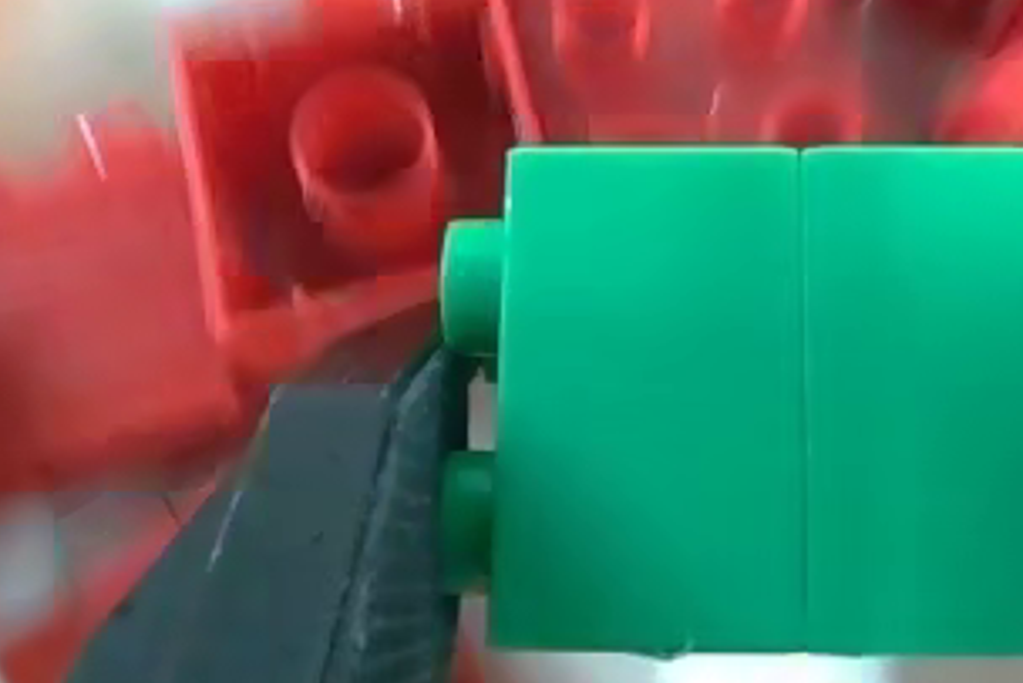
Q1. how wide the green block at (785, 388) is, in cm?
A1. 1.9 cm, roughly.

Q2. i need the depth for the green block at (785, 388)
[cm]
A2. Maybe 8.7 cm.

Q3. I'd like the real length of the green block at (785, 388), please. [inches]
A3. Best guess, 1.3 in.

